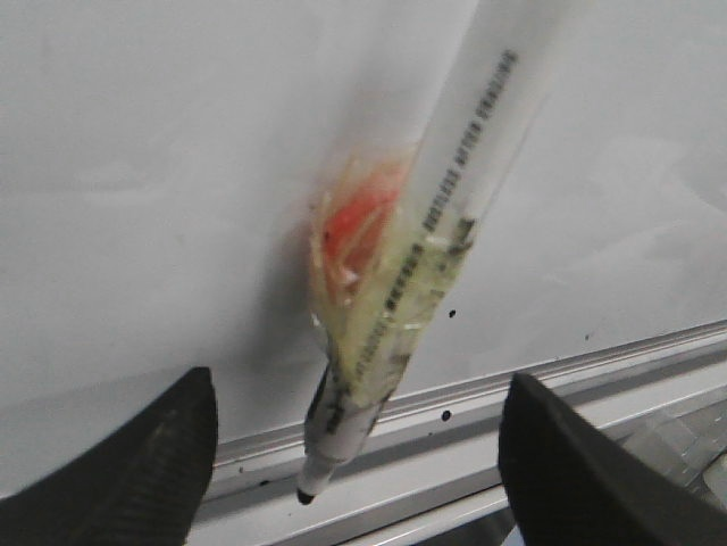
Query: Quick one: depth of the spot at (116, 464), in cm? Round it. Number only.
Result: 8
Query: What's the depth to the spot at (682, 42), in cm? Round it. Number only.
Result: 13
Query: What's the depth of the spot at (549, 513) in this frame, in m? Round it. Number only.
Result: 0.09
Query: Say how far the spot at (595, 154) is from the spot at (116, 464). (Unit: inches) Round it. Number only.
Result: 5
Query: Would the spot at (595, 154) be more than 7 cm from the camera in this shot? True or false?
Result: true
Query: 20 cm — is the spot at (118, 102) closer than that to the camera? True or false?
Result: true
